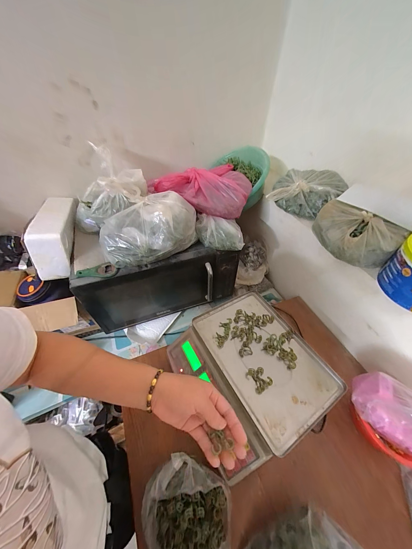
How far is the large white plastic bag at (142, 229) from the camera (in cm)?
49.4
